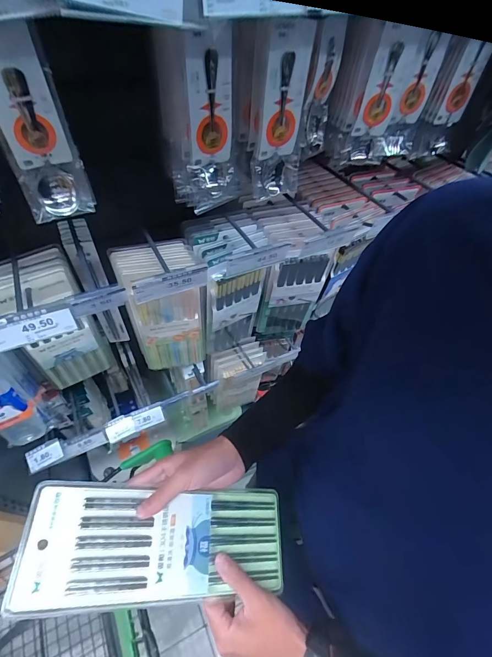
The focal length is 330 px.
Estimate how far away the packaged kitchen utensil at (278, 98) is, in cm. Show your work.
Edge pixels: (287, 18), (271, 198)
Real size: about 24.0 cm
Size in pixels = sqrt((287 - 271)^2 + (198 - 18)^2) = 181 px
Depth = focal length * real size / size in pixels = 330 * 24.0 / 181 = 43.8 cm
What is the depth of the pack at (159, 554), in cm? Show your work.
Edge pixels: (14, 559), (281, 541)
Real size: about 29.6 cm
Size in pixels = sqrt((281 - 14)^2 + (559 - 541)^2) = 268 px
Depth = focal length * real size / size in pixels = 330 * 29.6 / 268 = 36.4 cm
